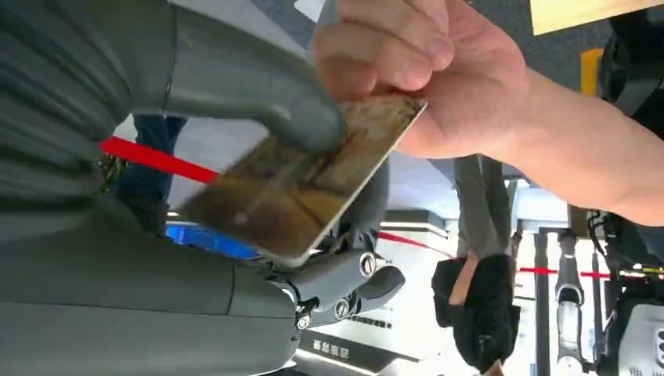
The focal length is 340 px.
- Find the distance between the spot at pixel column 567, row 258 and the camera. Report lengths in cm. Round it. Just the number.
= 151
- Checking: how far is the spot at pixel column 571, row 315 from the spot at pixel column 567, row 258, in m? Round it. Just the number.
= 0.24
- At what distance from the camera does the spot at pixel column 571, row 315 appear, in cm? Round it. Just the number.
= 141
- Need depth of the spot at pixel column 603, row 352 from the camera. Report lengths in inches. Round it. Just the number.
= 53
